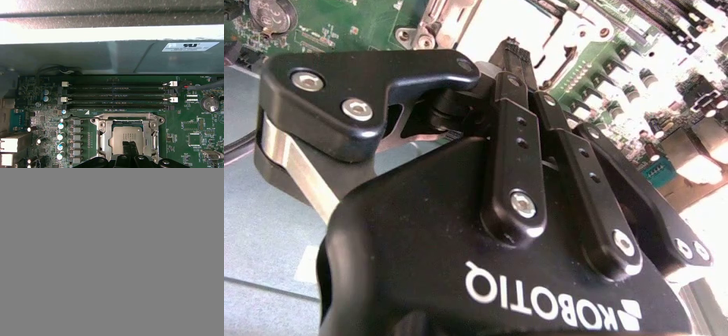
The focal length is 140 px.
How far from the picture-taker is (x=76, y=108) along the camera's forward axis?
198 mm

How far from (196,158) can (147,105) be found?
0.317 feet

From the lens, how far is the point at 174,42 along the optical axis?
0.08 meters

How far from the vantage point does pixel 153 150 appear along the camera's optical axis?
0.608ft

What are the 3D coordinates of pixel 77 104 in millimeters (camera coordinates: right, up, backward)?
(-49, -27, -197)

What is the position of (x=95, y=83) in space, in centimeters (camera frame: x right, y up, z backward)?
(-2.4, 0.2, -19.8)

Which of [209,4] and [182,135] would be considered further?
[182,135]

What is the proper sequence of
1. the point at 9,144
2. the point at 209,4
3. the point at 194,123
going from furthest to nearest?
the point at 194,123 > the point at 9,144 > the point at 209,4

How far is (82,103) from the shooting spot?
0.647 ft

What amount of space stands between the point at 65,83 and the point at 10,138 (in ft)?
0.31

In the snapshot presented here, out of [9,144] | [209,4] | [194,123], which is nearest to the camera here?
[209,4]

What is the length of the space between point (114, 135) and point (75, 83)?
90 millimetres

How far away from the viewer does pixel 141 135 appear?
0.18m

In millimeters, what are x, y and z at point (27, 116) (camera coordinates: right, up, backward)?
(-123, -46, -201)

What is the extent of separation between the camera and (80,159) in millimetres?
188

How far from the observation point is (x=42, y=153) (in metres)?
0.20

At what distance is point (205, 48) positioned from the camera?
93 mm

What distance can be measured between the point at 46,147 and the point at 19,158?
3.4 centimetres

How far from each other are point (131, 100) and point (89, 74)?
0.230ft

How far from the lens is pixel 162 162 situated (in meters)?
0.10

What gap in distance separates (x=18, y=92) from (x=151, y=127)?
19.5 cm

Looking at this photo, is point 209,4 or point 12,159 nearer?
point 209,4

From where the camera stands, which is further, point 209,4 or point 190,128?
point 190,128
